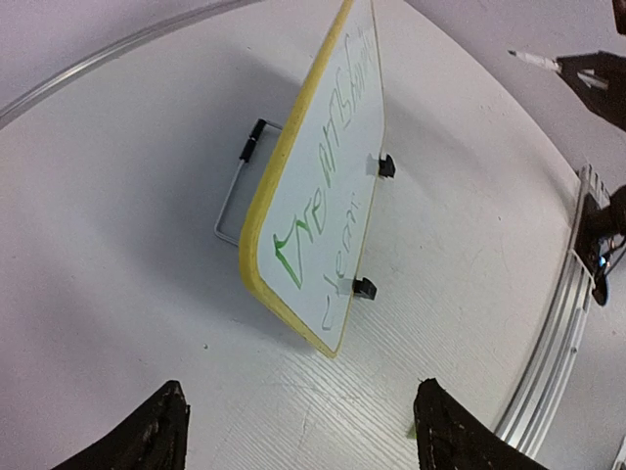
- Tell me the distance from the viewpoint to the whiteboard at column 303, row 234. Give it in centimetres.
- 16.4 centimetres
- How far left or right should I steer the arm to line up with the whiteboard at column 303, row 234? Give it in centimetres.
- 0.1 centimetres left
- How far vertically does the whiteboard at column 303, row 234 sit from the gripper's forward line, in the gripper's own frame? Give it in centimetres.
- 1.4 centimetres up
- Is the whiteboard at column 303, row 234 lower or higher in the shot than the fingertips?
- higher
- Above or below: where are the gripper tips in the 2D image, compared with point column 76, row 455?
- above
